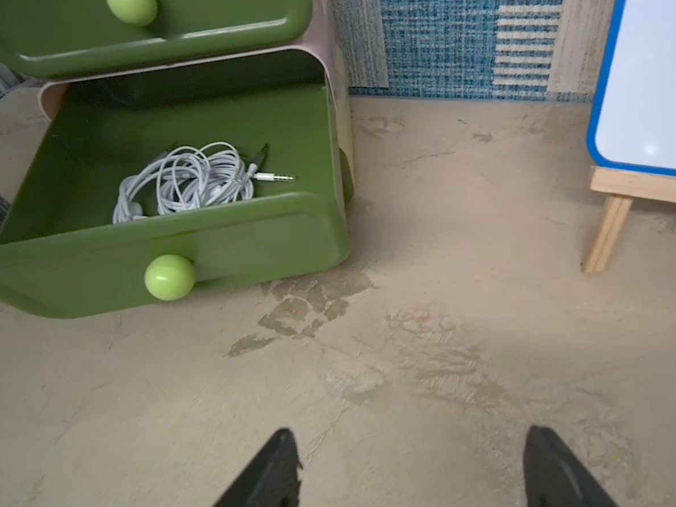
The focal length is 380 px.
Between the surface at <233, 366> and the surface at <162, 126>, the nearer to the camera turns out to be the surface at <233, 366>.
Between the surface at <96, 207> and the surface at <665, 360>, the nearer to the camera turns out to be the surface at <665, 360>.
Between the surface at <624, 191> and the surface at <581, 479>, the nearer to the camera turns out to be the surface at <581, 479>.
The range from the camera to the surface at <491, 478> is 22.1 centimetres.
